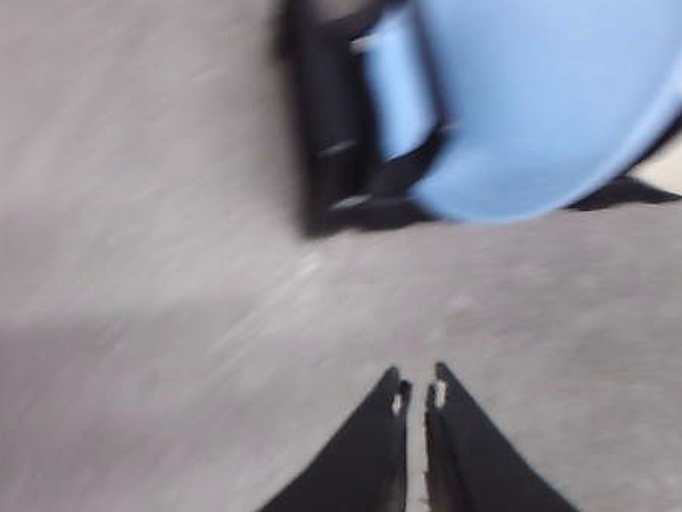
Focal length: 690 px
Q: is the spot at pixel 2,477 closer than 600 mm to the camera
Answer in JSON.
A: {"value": true}
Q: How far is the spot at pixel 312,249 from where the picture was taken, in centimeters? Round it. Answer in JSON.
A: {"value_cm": 34}
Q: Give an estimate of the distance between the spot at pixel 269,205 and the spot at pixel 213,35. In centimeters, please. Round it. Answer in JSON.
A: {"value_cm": 11}
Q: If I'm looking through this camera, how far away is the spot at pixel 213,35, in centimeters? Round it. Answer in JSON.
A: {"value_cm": 38}
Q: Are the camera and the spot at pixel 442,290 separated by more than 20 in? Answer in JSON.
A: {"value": false}
